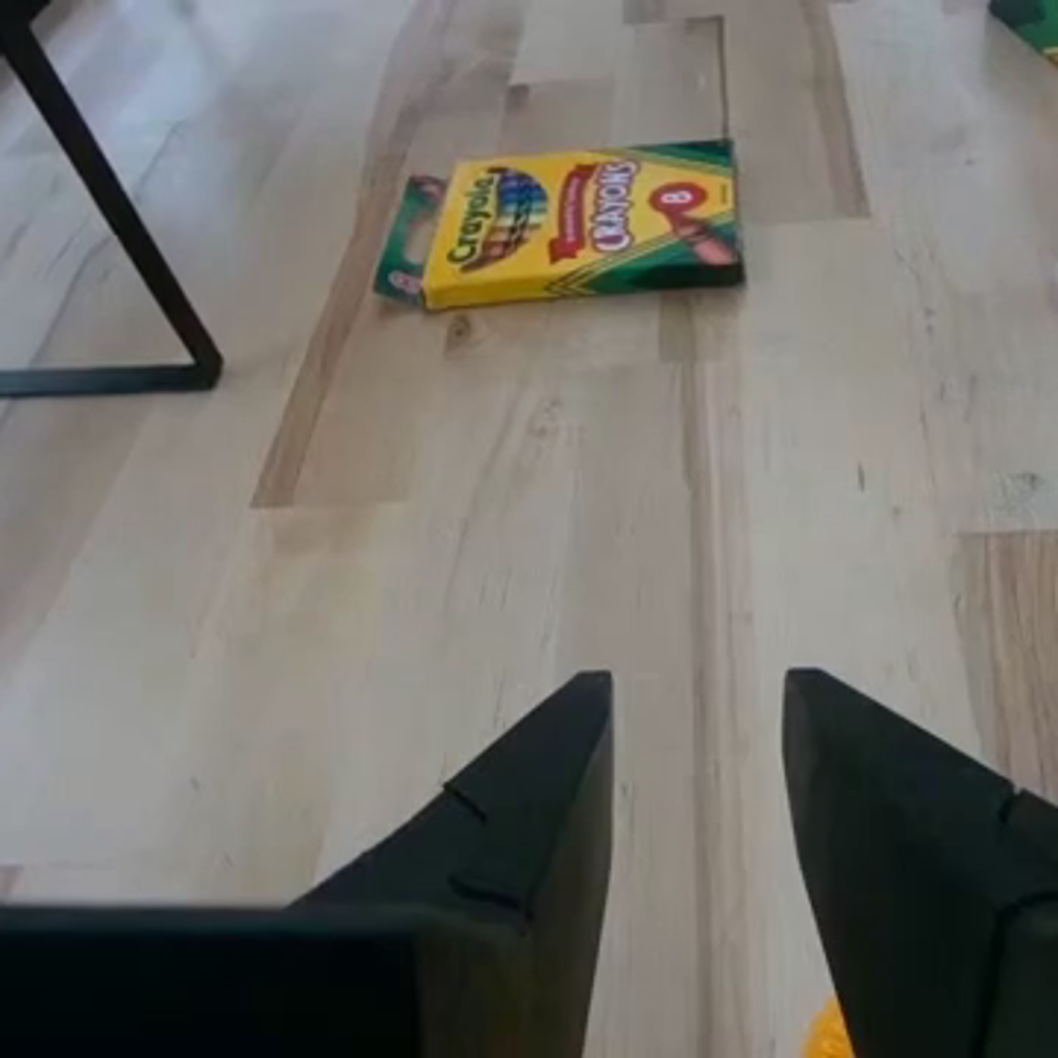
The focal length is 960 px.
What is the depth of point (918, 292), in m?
0.276
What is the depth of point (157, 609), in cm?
23.5
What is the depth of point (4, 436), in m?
0.285
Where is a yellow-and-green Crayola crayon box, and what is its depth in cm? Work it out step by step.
Location: (574, 221)
Opposite edges: (388, 239), (736, 211)
Size in the image = sqrt((736 - 388)**2 + (239 - 211)**2) = 349 px
Real size ~ 11.4 cm
Depth = focal length * real size / size in the image = 960 * 11.4 / 349 = 31.4 cm
